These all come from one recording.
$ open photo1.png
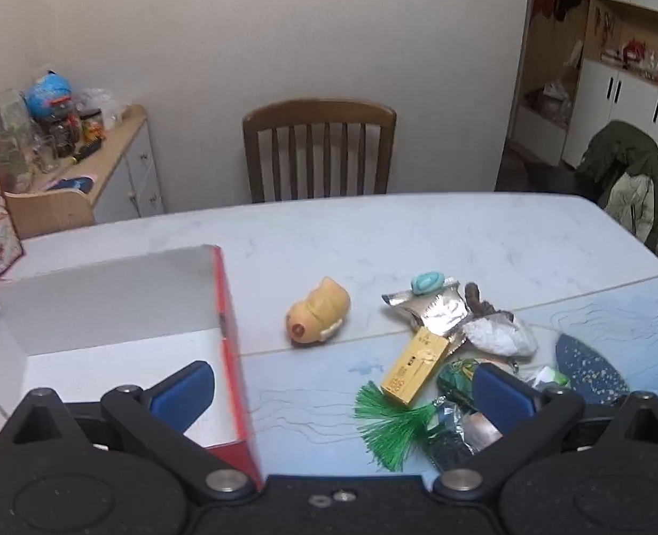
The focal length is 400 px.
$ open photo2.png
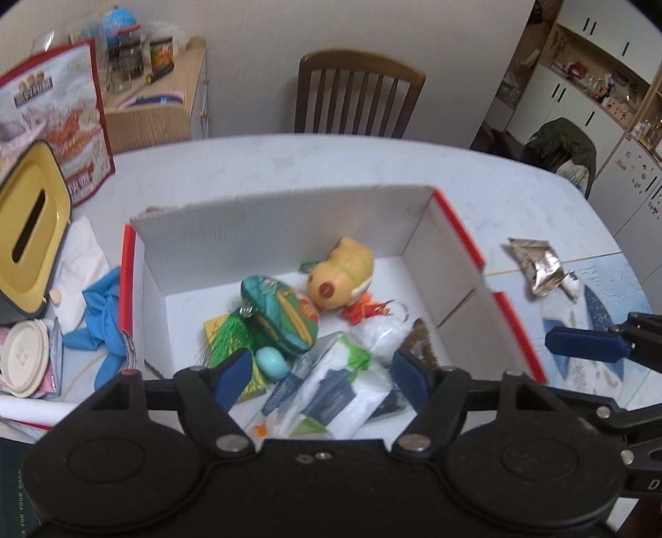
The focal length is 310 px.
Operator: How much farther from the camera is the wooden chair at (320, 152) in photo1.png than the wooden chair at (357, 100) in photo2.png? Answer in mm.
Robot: 196
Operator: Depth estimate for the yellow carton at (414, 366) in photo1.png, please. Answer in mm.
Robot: 349
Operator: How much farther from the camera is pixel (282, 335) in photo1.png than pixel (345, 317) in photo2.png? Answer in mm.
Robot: 118
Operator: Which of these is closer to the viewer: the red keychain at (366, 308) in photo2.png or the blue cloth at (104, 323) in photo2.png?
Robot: blue cloth
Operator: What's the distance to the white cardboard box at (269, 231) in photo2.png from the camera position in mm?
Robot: 272
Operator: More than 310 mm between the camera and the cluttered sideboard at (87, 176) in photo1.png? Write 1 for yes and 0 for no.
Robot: 1
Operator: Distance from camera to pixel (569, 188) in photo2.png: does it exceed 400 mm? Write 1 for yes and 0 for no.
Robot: 1
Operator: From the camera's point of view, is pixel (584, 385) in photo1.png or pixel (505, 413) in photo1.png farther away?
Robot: pixel (584, 385) in photo1.png
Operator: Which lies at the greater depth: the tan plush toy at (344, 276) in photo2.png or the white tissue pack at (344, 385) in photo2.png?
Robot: tan plush toy
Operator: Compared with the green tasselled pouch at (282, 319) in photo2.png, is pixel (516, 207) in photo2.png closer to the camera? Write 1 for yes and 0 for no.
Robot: 0
